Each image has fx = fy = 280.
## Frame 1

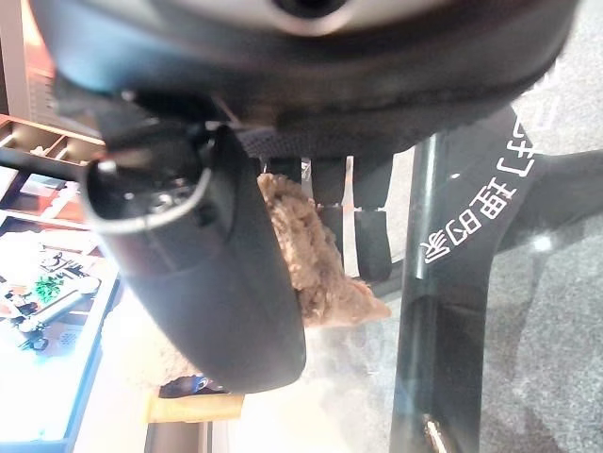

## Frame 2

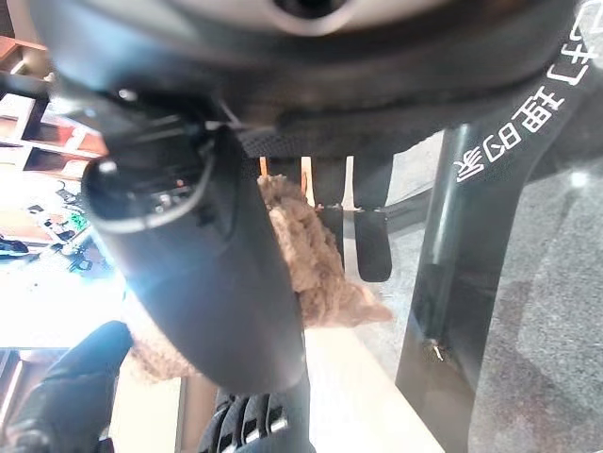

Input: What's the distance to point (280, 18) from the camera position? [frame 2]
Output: The depth at point (280, 18) is 4.0 cm.
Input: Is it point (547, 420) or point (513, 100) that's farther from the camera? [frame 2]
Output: Of point (547, 420) and point (513, 100), the camera is farther from point (547, 420).
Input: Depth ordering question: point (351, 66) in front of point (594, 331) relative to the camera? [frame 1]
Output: Yes.
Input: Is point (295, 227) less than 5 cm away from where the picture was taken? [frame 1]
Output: No.
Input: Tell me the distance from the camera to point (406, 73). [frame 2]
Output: Relative to the camera, point (406, 73) sits at a depth of 4.7 cm.
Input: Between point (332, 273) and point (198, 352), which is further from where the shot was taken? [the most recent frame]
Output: Between point (198, 352) and point (332, 273), the more distant from the lens is point (332, 273).
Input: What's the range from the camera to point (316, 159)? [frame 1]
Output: The image puts point (316, 159) at a depth of 11.2 cm.
